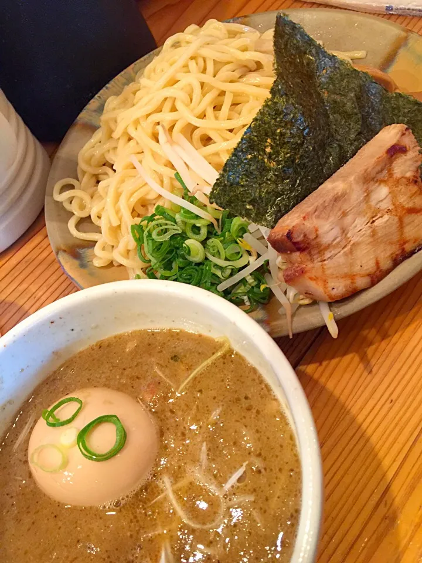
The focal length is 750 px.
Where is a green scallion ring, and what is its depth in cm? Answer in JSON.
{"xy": [110, 451], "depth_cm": 28.1}
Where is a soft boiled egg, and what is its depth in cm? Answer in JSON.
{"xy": [101, 439], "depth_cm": 28.5}
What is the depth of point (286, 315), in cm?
35.3
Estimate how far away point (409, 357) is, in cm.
35.0
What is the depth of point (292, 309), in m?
0.359
